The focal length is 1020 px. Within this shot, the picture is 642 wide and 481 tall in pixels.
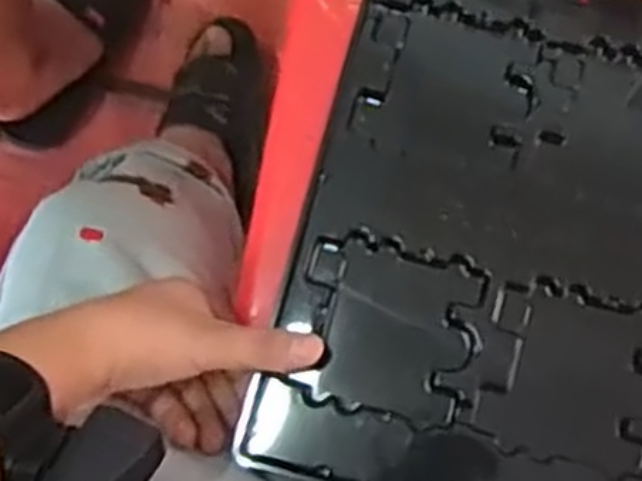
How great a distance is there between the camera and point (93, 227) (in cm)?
64.2

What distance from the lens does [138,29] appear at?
115.5cm

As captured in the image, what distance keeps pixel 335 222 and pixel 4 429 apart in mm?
191

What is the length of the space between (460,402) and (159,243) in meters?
0.234

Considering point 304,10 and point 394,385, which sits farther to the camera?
point 304,10

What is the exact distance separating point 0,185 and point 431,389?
0.756 m

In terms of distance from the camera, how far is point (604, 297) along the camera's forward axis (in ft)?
1.699

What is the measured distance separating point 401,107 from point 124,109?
67.0cm

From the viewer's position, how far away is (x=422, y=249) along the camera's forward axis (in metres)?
0.532

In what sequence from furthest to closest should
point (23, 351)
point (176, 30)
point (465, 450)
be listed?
point (176, 30) > point (465, 450) > point (23, 351)

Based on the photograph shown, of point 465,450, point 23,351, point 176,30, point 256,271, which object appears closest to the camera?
point 23,351

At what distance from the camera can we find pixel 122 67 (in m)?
1.156

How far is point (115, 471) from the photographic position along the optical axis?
42.9 centimetres

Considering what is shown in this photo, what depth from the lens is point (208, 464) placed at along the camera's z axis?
0.530 m

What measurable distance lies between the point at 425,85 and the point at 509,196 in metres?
0.077

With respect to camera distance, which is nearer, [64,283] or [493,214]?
[493,214]

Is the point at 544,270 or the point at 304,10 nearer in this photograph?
the point at 544,270

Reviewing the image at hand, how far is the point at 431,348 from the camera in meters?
0.525

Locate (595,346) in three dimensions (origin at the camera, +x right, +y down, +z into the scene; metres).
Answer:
(0.141, 0.055, 0.517)

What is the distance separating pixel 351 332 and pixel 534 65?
176 mm

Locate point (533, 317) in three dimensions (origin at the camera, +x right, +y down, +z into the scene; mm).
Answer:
(110, 40, 523)

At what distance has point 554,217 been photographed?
52.9 cm

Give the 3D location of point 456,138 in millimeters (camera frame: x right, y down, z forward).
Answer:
(73, -55, 546)
